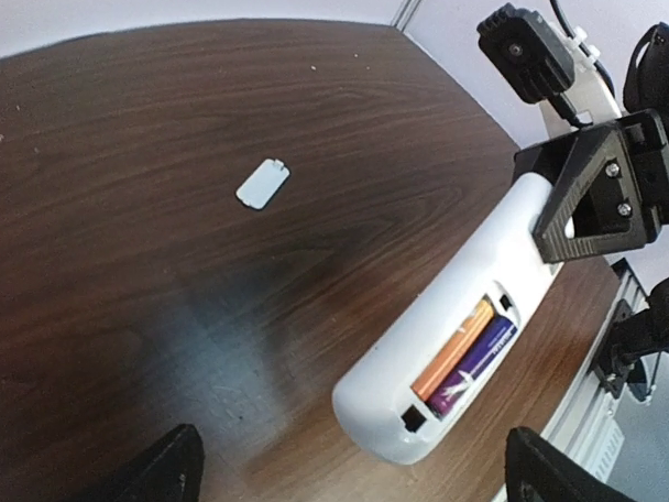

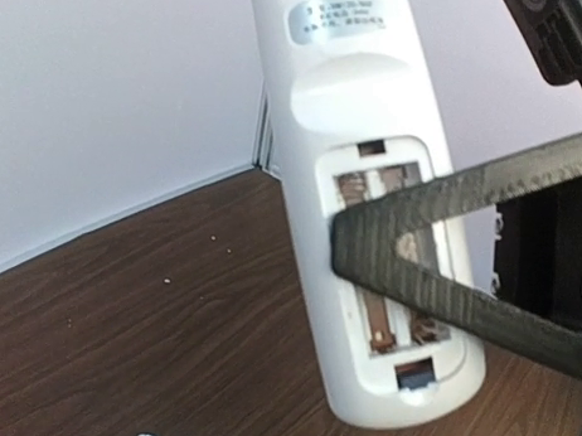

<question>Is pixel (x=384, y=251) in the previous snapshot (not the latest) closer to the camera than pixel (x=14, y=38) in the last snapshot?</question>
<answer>yes</answer>
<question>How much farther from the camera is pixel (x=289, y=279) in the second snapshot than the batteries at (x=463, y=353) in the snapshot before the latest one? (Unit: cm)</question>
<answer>44.9</answer>
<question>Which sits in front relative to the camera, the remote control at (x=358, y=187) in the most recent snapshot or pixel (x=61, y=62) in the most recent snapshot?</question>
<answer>remote control at (x=358, y=187) in the most recent snapshot</answer>
